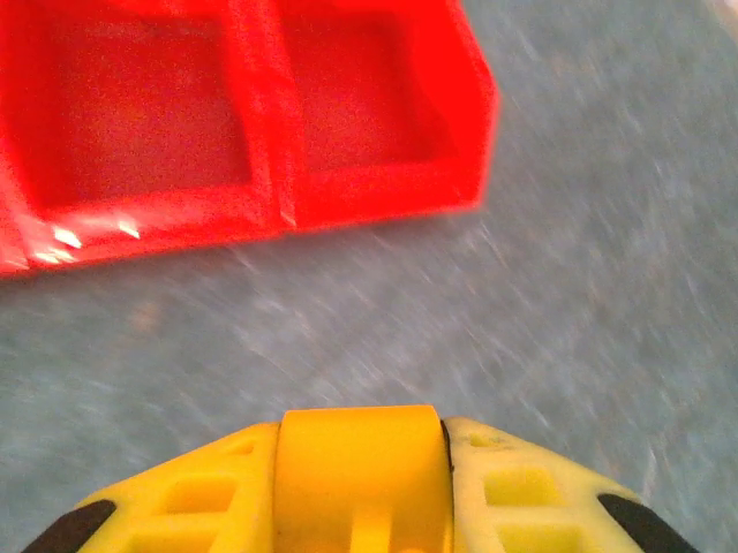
Query: Can you estimate how far the yellow brick at pixel [360, 461] is from the spot at pixel [617, 376] (inches)?
Result: ~10.9 in
Query: Distance of the yellow brick at pixel [360, 461] from the lens (inches)?
Result: ~2.9 in
Query: In this picture, how far from the camera is the spot at pixel [595, 254] (inches)?
Result: ~12.6 in
Query: Report the depth difference of the spot at pixel [727, 189] with respect to the spot at pixel [672, 384]. Report lengths in inches.
Result: ~2.6 in
Query: How far from the camera would you say the spot at pixel [617, 376] is (inches)?
Result: ~11.5 in
